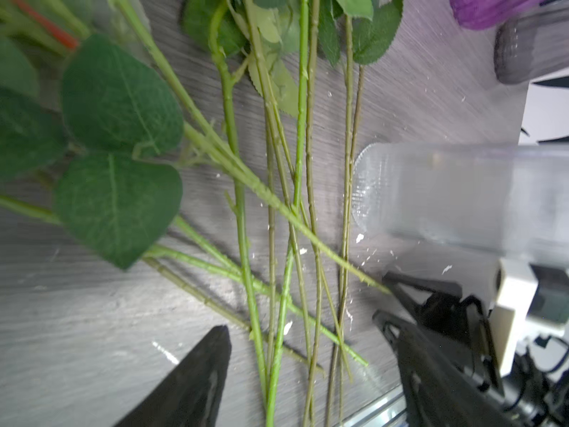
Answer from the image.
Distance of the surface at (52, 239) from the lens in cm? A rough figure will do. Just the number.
12
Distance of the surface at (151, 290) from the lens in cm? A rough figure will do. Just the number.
15
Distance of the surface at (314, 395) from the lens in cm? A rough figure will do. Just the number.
24
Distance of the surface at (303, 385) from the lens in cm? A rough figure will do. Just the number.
23
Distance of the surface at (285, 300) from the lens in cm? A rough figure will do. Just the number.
19
